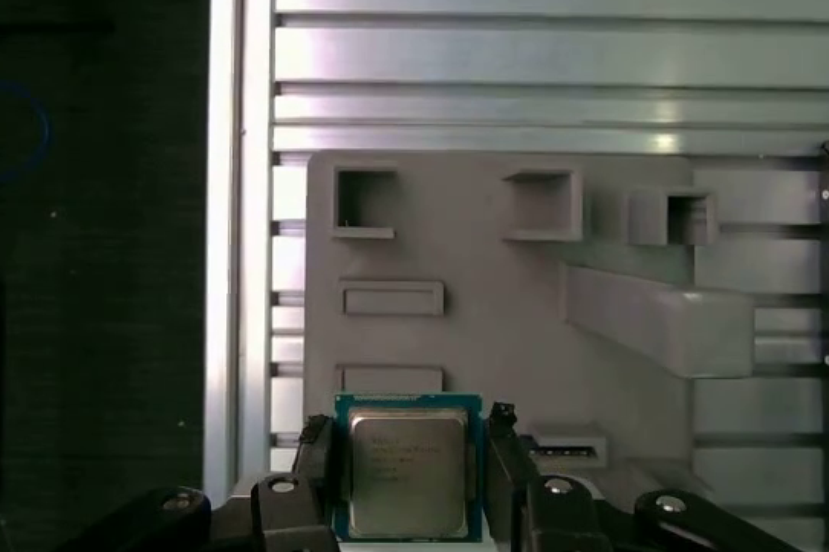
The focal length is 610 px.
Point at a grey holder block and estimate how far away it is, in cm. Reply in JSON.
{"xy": [695, 332], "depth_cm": 19.8}
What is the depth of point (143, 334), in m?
1.189
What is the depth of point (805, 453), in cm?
34.3
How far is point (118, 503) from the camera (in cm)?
118.0
